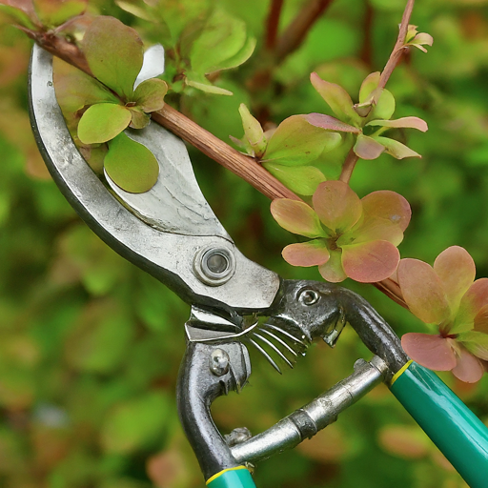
Query: How far off is the pivot bolt at (214, 265) from the twig at (207, 145)?
Result: The direct distance between the twig at (207, 145) and the pivot bolt at (214, 265) works out to 0.032 m.
Query: distance camera the curved steel blade at (152, 223)
Result: Relative to the camera, the curved steel blade at (152, 223) sits at a depth of 0.214 m.
Query: For my depth test, please say which of the pivot bolt at (214, 265) and the pink leaf at (422, 291) is the farther object.
Result: Between the pivot bolt at (214, 265) and the pink leaf at (422, 291), the greater distance from the camera belongs to the pivot bolt.
Query: The green leaf at (113, 53): less than 0.32 m from camera?
Result: Yes
Query: how far away is the green leaf at (113, 53) from the pink leaf at (422, 291)
Result: The real-world distance between the pink leaf at (422, 291) and the green leaf at (113, 53) is approximately 0.086 m.
Query: How far is the curved steel blade at (152, 223) away from the spot at (288, 327)?
Result: The real-world distance between the curved steel blade at (152, 223) and the spot at (288, 327) is approximately 0.044 m.
Query: the depth at the twig at (207, 145)?
Result: In this image, the depth of the twig at (207, 145) is roughly 0.201 m.
